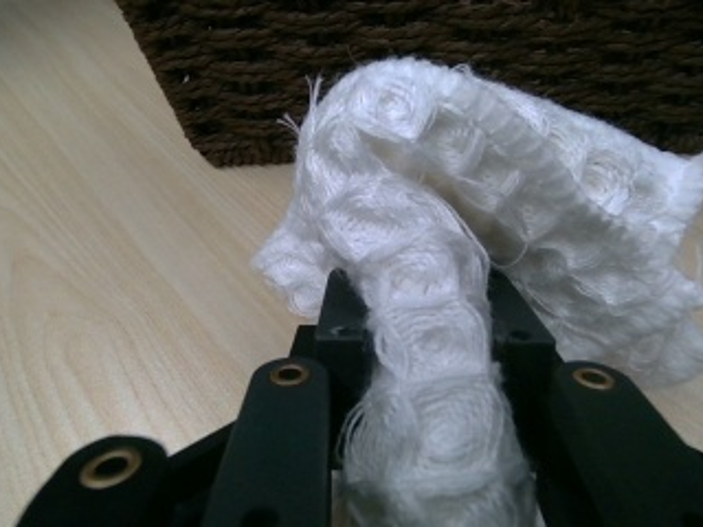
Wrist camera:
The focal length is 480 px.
### What's the z-distance of pixel column 596, row 132 from the camera?
87 mm.

### Estimate the real-world distance between the cloth at pixel column 473, row 198 and pixel column 205, row 295.
111 mm.

### Distance of pixel column 216, row 205 from camera < 90 mm?
No.

### How far is it from pixel column 216, row 205 over to pixel column 596, row 132?
147 mm.

### For this image, determine the depth of the cloth at pixel column 473, row 198.
86 mm.

### Give the depth of pixel column 600, row 240 relative to the camera.
84 mm.

### Pixel column 205, row 295 and pixel column 480, row 238: which of them is farther from the lens?
Pixel column 205, row 295.

